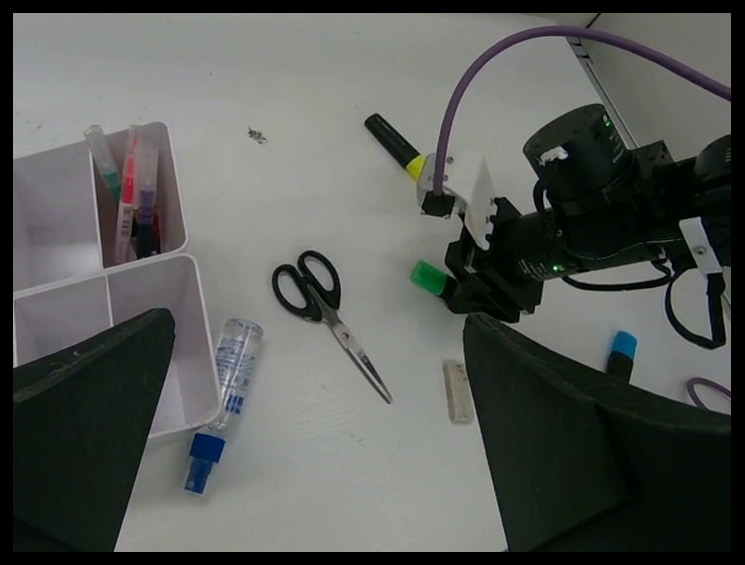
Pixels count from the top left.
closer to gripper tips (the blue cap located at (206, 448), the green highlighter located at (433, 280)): the blue cap
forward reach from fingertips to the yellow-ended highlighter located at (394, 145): 37.2cm
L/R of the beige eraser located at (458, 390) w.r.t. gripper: right
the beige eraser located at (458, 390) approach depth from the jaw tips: 11.2cm
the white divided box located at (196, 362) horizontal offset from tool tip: left by 8.1cm
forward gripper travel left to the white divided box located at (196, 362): 6.2cm
